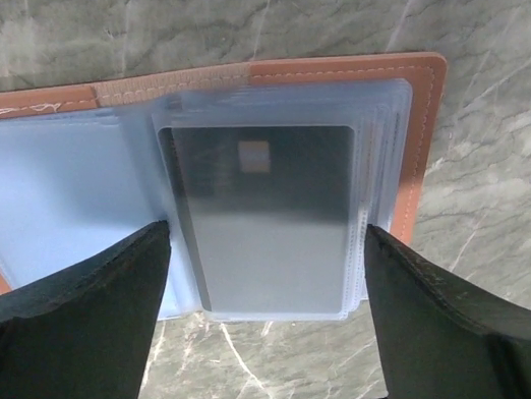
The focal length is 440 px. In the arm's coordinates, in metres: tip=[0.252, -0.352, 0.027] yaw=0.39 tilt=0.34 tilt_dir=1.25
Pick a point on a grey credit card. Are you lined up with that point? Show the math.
Grey credit card: pixel (261, 180)
Spot straight below the gripper: (265, 232)
Error right in the picture ≈ -0.002 m
Error up in the picture ≈ 0.025 m
Picture right, in the arm's axes = (cos(yaw), sin(yaw)) = (cos(0.39), sin(0.39)) = (0.925, 0.380)
Picture up, in the arm's axes = (-sin(yaw), cos(yaw)) = (-0.380, 0.925)
Move = error right * picture right + error up * picture up = -0.002 * (0.925, 0.380) + 0.025 * (-0.380, 0.925) = (-0.011, 0.022) m
Target = tip + move = (0.252, -0.352) + (-0.011, 0.022) = (0.241, -0.330) m
Distance to move = sqrt((-0.011)^2 + 0.022^2) = 0.025 m
Lined up (within 0.02 m)? 0.025 >= 0.02, so no
